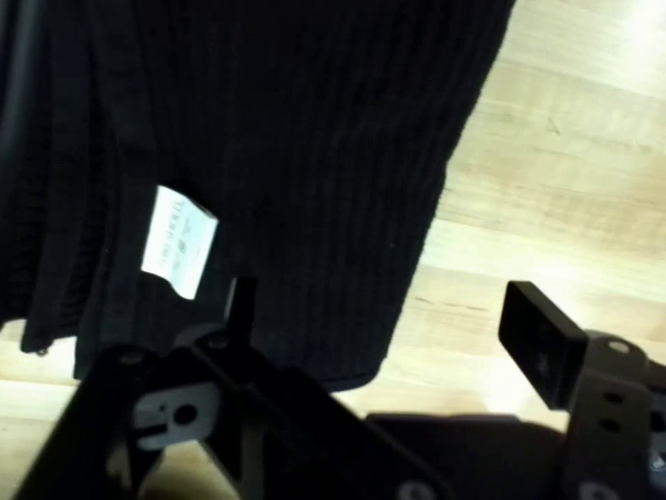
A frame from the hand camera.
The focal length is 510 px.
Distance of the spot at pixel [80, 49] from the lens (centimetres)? 19.2
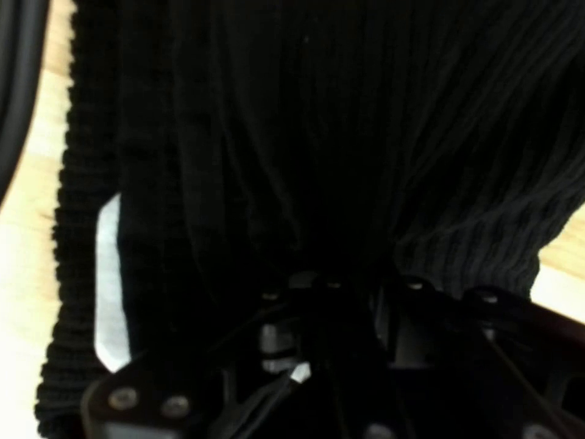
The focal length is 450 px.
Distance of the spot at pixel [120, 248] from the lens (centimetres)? 14.9
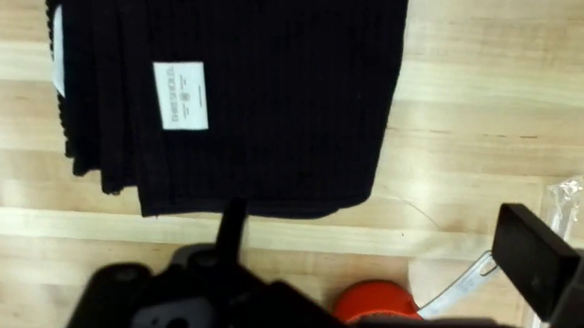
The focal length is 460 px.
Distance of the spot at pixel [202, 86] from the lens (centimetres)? 26.8
